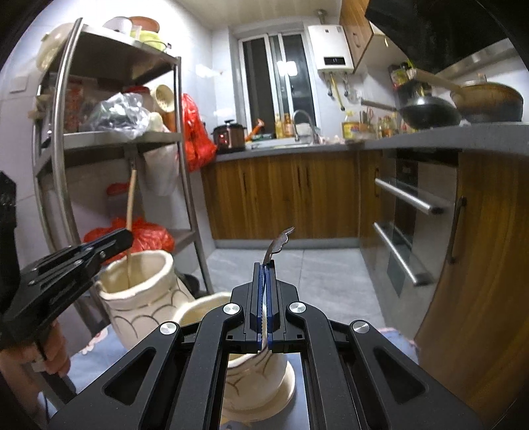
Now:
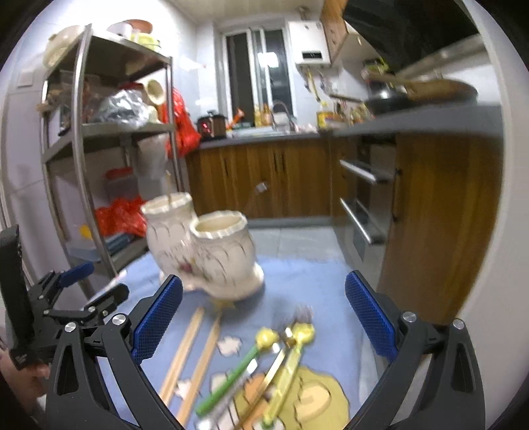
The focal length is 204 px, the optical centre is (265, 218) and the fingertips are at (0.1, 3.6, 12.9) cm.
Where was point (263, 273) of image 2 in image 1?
[294, 375]
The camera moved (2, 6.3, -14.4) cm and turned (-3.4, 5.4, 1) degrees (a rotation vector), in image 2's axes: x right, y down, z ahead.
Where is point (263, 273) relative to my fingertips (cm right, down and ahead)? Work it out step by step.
In image 1: (294, 375)
Lens distortion: too large to triangulate
Depth ≈ 31.6 cm
Right of the camera = (x − centre x) × depth / focal length = (263 − 265) × 31.6 / 204 = -0.3 cm
Down from the camera = (y − centre y) × depth / focal length = (273 − 218) × 31.6 / 204 = 8.5 cm
Offset = (right, down, depth) − fingertips = (-0.3, 8.5, 31.6) − (0.1, 3.6, 12.9) = (-0.4, 4.9, 18.7) cm
Between the fingers? no
